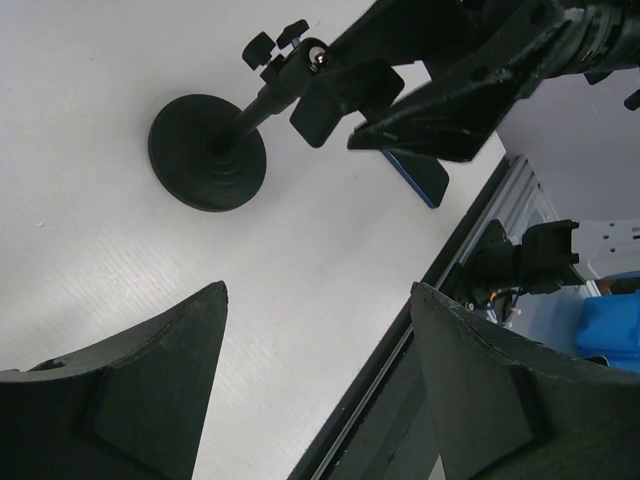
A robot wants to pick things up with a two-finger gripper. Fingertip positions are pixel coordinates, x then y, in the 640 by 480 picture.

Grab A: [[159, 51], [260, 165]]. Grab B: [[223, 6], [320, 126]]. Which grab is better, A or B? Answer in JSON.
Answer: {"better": "B", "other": "misses"}

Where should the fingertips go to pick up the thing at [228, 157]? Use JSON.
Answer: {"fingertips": [[236, 11], [314, 120]]}

